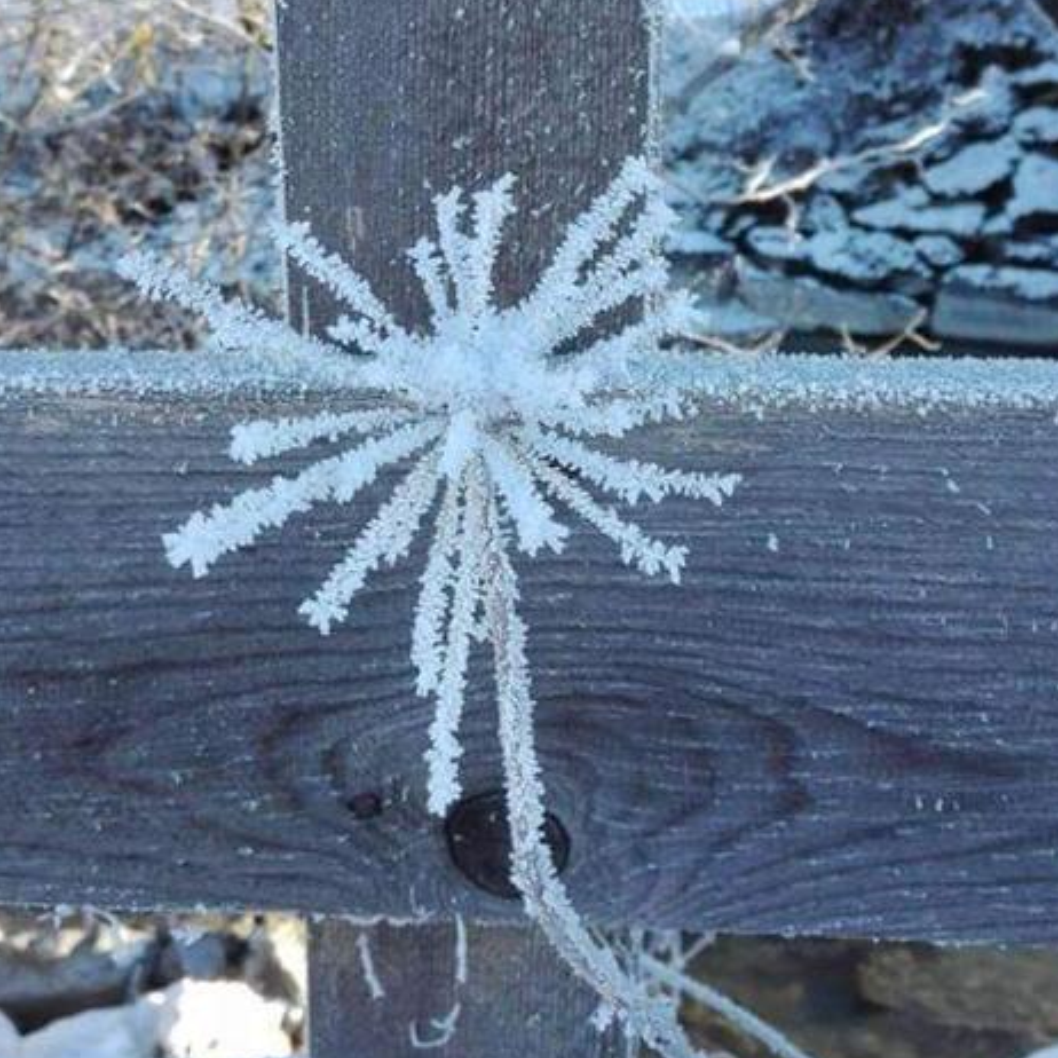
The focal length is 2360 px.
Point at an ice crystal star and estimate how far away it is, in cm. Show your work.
Location: (463, 417)
Edge pixels: (198, 573), (665, 230)
Span in the image = √((665 − 198)² + (573 − 230)²) = 579 px
True span ≈ 12.7 cm
Depth = focal length × true span ÷ span in the image = 2360 × 12.7 ÷ 579 = 51.8 cm
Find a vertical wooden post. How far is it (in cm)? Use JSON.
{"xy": [385, 111], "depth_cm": 58.6}
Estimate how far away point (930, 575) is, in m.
0.576
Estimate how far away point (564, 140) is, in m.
0.589
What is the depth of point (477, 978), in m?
0.637
